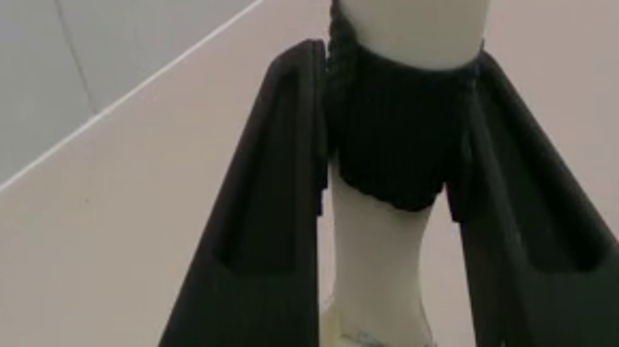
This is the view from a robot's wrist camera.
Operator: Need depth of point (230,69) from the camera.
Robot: 75.7 cm
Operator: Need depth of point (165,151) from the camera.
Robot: 67.9 cm
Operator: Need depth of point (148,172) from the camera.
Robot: 66.2 cm
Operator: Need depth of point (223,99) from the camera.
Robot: 72.6 cm
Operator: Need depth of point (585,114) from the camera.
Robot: 71.1 cm
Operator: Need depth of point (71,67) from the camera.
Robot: 62.7 cm
